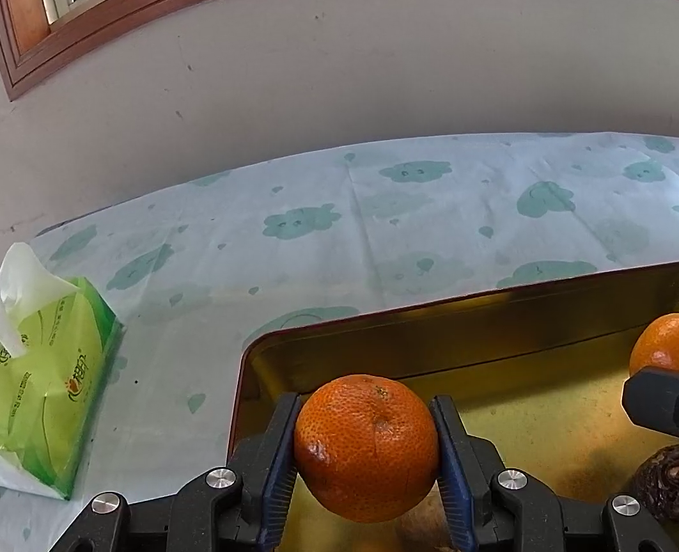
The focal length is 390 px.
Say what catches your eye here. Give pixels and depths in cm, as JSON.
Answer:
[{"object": "gold tin tray", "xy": [491, 336], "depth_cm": 17.2}, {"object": "cloud-printed cloth", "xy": [427, 208], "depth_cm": 30.8}, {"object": "green tissue pack", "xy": [37, 393], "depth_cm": 15.9}, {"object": "round orange", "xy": [366, 448], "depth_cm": 8.7}]

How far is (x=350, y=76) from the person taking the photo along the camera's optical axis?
0.485 meters

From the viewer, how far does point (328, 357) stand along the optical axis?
172mm

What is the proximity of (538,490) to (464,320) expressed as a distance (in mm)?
101

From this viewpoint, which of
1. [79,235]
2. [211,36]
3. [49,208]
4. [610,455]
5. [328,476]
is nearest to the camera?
[328,476]

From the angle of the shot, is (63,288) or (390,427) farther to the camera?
(63,288)

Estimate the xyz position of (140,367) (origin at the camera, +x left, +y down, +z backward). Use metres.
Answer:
(0.128, 0.056, -0.225)

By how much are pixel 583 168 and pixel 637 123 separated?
30.4 centimetres

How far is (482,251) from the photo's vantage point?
0.837ft

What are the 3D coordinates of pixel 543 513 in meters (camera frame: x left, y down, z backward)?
(-0.040, 0.047, -0.060)

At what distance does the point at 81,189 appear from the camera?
599mm

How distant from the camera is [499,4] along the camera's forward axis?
1.302ft

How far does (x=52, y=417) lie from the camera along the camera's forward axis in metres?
0.160

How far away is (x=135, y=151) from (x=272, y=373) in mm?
554

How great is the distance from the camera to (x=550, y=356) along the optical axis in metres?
0.179

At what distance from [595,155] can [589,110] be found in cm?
19.7

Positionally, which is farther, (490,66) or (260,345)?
(490,66)

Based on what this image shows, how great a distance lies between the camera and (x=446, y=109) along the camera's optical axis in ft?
1.651
